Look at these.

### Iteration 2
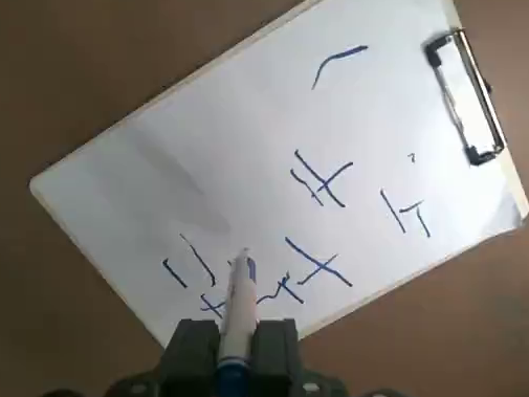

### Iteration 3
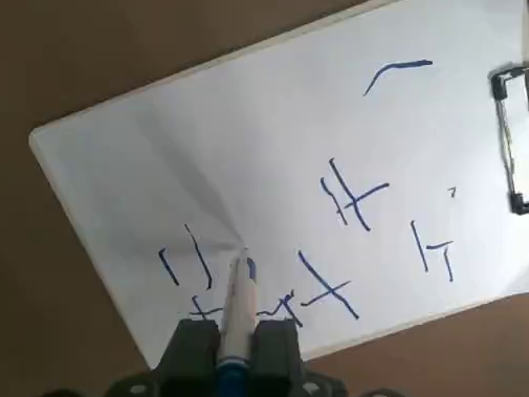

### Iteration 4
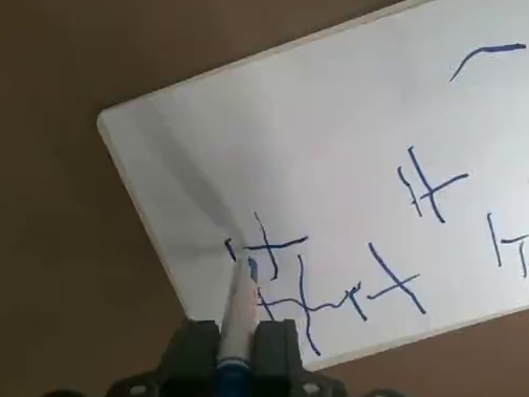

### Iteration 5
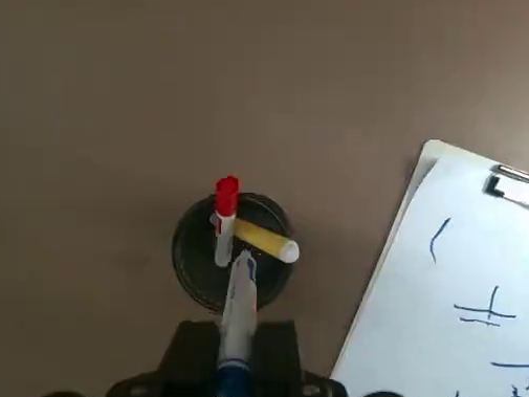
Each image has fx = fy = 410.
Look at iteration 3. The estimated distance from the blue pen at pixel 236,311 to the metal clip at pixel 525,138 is 9 inches.
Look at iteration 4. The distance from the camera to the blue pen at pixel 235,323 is 6 inches.
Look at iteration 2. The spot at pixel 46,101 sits 11 inches from the camera.
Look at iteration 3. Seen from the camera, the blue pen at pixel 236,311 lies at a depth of 6 inches.
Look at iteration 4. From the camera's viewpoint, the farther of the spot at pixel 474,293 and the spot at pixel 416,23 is the spot at pixel 474,293.
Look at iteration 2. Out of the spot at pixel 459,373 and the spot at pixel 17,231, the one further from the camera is the spot at pixel 459,373.
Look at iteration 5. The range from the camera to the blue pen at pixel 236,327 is 6 inches.
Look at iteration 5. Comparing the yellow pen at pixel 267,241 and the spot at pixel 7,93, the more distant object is the spot at pixel 7,93.
